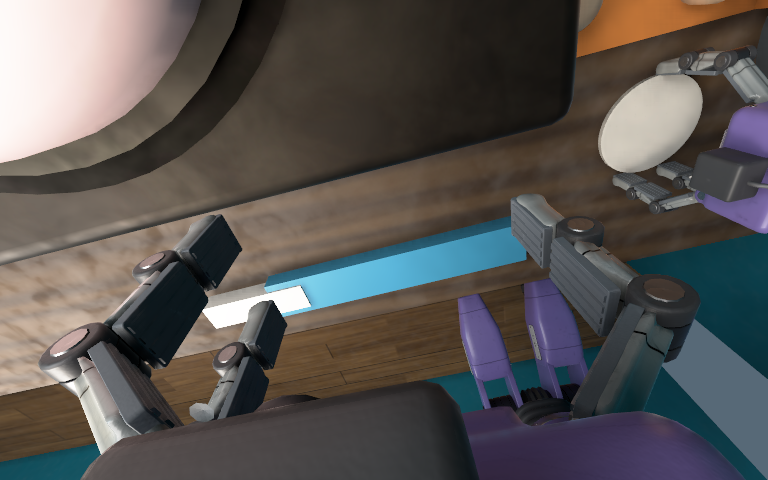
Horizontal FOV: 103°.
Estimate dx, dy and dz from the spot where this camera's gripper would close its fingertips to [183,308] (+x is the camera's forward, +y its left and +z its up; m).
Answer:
(-0.049, 0.066, -0.020)

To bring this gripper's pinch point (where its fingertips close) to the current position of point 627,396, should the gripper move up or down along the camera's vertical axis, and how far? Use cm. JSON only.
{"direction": "down", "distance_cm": 3.2}

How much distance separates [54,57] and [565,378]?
7.168 feet

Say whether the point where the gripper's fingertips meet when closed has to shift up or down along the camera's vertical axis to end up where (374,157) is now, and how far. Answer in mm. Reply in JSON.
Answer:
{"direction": "up", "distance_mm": 66}

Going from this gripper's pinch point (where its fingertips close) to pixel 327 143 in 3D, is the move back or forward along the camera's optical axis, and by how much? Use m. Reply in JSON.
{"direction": "forward", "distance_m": 0.074}

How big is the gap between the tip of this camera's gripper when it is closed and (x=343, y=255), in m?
0.290

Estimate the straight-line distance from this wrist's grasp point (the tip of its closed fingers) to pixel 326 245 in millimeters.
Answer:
285

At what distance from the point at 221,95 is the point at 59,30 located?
82mm

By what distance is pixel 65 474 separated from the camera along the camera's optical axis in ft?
6.613

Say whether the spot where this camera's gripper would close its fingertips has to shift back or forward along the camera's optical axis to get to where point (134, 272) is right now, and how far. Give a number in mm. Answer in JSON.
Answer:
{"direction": "back", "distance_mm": 46}

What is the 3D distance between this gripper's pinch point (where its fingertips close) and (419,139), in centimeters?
11.2

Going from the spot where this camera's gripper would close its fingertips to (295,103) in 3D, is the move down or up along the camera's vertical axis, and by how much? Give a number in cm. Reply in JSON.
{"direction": "up", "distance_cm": 9.7}

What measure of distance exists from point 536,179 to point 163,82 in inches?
15.18

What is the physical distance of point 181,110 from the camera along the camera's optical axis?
21.0 cm

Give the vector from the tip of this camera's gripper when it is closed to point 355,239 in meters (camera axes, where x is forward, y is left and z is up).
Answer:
(0.271, 0.037, 0.004)

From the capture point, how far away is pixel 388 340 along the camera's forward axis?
1.750 meters

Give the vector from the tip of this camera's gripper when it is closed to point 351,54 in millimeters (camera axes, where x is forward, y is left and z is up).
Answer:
(45, 19, 122)

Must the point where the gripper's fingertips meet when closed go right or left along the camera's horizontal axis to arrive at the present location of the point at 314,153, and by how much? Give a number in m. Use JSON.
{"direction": "left", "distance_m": 0.050}

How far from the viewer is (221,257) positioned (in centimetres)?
13.2

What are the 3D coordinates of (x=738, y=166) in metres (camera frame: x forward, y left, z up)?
(0.227, -0.260, 0.054)
